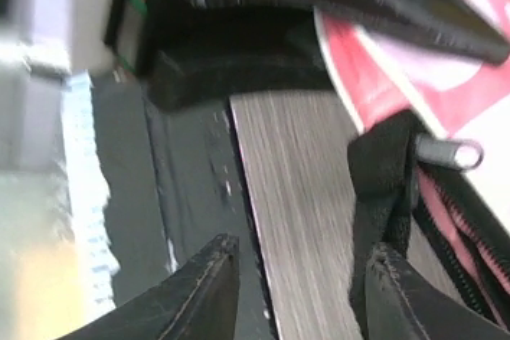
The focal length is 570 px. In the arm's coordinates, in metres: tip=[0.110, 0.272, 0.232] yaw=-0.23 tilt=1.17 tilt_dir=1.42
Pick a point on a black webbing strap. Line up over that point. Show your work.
Black webbing strap: at (381, 156)
Going straight down, the gripper lands at: (366, 310)
Error right in the image ≈ 0.021 m
Error up in the image ≈ 0.033 m
Image right, in the arm's axes = (cos(yaw), sin(yaw)) = (cos(-0.23), sin(-0.23)) = (0.974, -0.228)
Image up, in the arm's axes = (-sin(yaw), cos(yaw)) = (0.228, 0.974)
Move = error right × image right + error up × image up = 0.021 × (0.974, -0.228) + 0.033 × (0.228, 0.974) = (0.028, 0.027) m
Target = tip + move = (0.110, 0.272) + (0.028, 0.027) = (0.138, 0.299) m
Length of the move = √(0.028² + 0.027²) = 0.039 m
Lined up before the move (within 0.02 m)? 0.039 ≥ 0.02, so no
